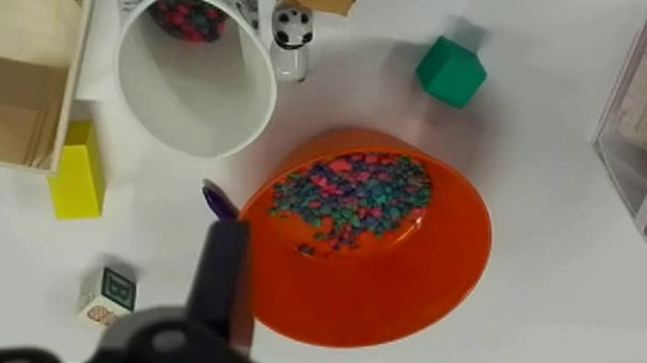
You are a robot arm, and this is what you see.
**Question:** To move the view from the green block at pixel (x=450, y=74) over to the paper cup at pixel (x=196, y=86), should the frame pan left or right?
**Answer:** left

**Question:** After rotating the image 360 degrees, is the green block at pixel (x=450, y=74) on the right or left of the paper cup?
**Answer:** right

